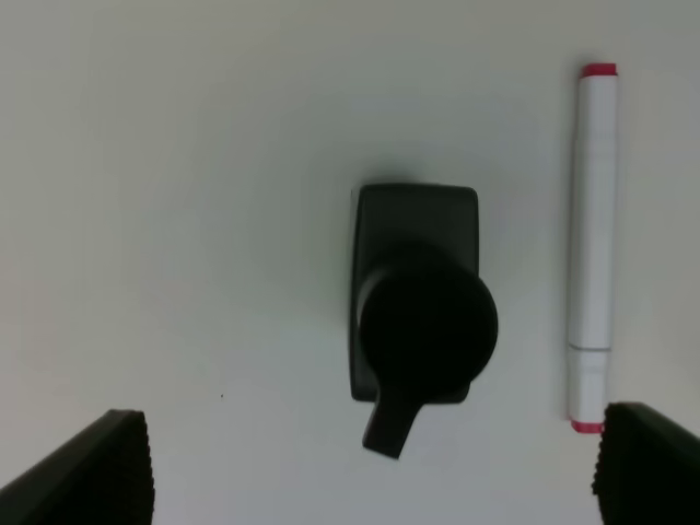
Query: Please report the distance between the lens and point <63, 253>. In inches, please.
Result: 11.0
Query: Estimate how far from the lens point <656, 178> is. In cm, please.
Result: 28.4
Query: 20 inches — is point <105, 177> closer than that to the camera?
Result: Yes
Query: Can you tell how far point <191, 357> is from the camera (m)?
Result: 0.287
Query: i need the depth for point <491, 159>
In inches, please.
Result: 11.1
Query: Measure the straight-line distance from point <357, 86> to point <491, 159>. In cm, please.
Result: 6.4
